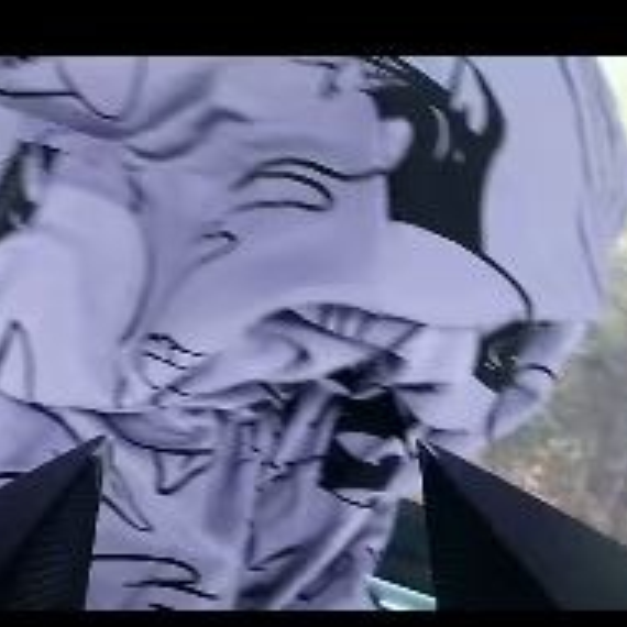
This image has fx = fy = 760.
viewer distance to the surface at column 612, row 344: 32.4 cm
depth reading for the surface at column 562, row 443: 32.9 cm
the surface at column 582, row 450 depth value: 32.9 cm
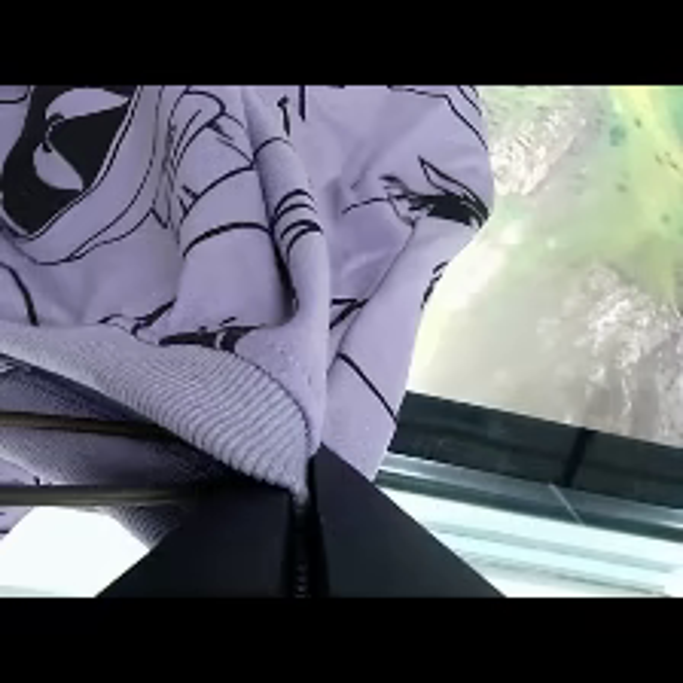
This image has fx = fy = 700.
viewer distance to the surface at column 556, row 169: 35.1 cm
depth reading for the surface at column 562, row 336: 37.9 cm
the surface at column 431, row 452 depth value: 40.2 cm
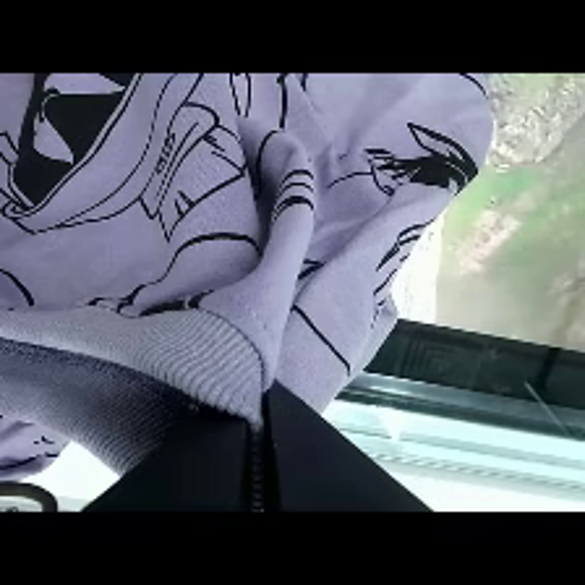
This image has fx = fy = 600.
viewer distance to the surface at column 445, row 434: 39.4 cm
depth reading for the surface at column 502, row 210: 33.6 cm
the surface at column 468, row 408 depth value: 38.5 cm
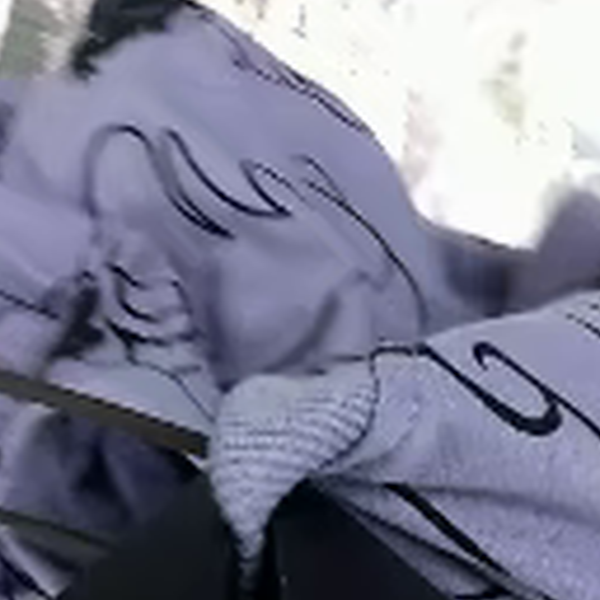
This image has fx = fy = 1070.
viewer distance to the surface at column 485, row 86: 44.9 cm
depth reading for the surface at column 592, row 67: 44.5 cm
the surface at column 583, row 67 depth value: 44.5 cm
